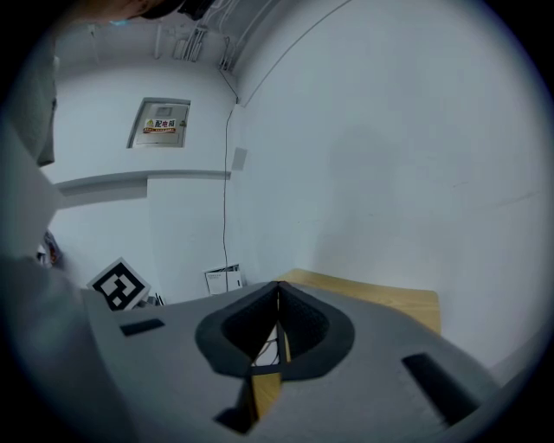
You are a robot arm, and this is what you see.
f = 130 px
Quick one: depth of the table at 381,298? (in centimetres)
28.5 centimetres

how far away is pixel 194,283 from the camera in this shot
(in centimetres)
82.8 centimetres

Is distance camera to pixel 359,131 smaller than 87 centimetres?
yes

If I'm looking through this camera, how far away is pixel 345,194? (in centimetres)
43.0 centimetres

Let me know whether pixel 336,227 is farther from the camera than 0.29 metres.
yes

